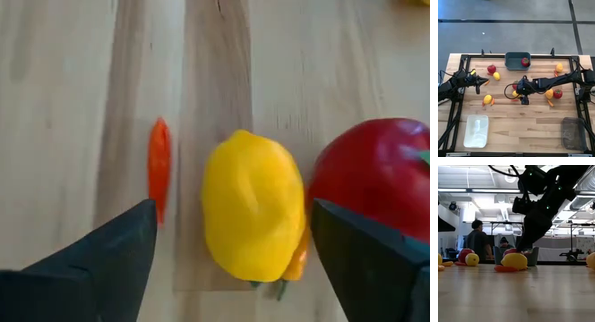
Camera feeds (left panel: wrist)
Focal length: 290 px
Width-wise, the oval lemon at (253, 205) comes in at 0.04 meters.
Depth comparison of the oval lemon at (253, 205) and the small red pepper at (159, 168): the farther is the small red pepper.
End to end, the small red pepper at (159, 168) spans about 0.06 meters.
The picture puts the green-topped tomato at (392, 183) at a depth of 0.11 meters.
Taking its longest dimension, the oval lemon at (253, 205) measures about 0.07 meters.
